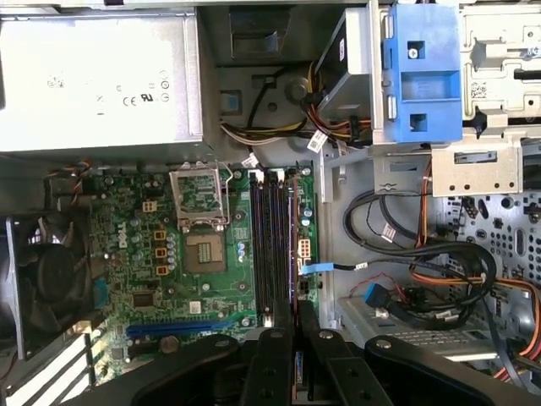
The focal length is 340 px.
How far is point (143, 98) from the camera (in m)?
0.201
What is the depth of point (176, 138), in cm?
20.4
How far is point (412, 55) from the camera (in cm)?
20.2
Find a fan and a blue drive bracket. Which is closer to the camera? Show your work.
Fan: pixel (46, 291), depth ≈ 23.5 cm
Blue drive bracket: pixel (421, 51), depth ≈ 20.0 cm
Comparison: 20.0 < 23.5
Closer: blue drive bracket
